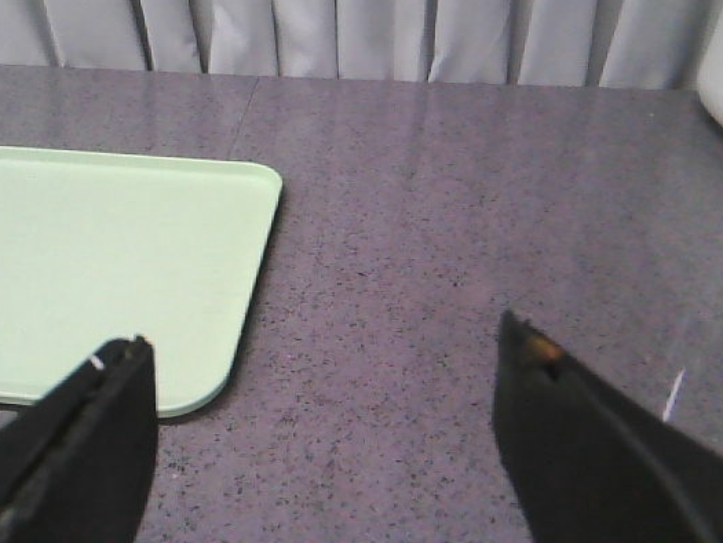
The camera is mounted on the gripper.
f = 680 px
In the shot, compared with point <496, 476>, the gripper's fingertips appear higher.
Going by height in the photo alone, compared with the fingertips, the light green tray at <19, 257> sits higher.
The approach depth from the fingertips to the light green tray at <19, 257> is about 33.5 centimetres.
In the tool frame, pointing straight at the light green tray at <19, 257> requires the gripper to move down.
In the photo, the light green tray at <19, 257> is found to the left of the gripper.
